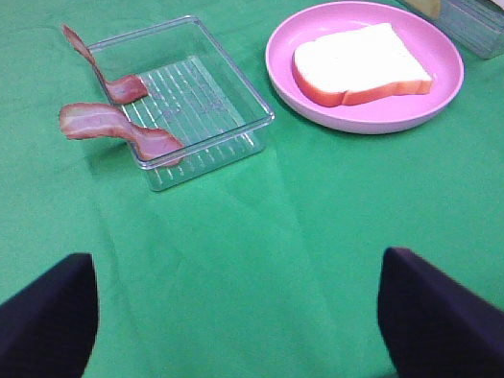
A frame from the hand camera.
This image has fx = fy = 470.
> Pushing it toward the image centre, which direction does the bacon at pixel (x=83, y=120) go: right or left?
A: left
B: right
B
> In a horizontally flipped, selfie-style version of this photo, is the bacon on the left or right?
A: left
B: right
B
